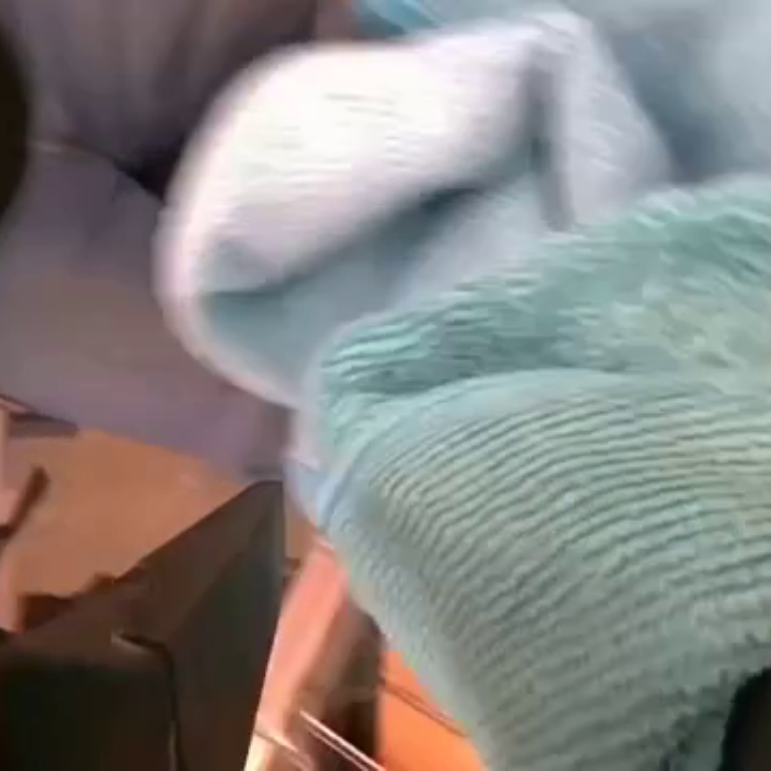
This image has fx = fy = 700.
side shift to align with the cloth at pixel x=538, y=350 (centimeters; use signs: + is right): +1.4
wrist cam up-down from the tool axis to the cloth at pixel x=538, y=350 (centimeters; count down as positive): -2.8
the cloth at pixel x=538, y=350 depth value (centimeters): 9.2
